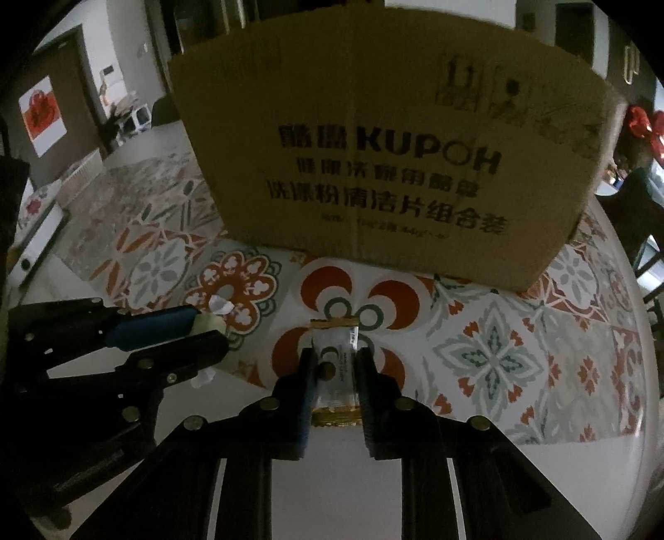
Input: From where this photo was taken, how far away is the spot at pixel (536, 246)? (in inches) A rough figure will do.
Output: Depth: 4 inches.
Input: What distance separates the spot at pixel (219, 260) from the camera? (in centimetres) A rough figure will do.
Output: The camera is 19 centimetres from the spot at pixel (219, 260).
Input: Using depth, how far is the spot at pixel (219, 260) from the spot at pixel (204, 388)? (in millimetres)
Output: Just about 102 millimetres.
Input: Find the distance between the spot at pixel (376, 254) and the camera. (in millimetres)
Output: 162 millimetres, roughly.
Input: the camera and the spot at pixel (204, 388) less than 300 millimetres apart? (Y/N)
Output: Y
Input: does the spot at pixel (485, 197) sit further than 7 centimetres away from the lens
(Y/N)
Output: Y
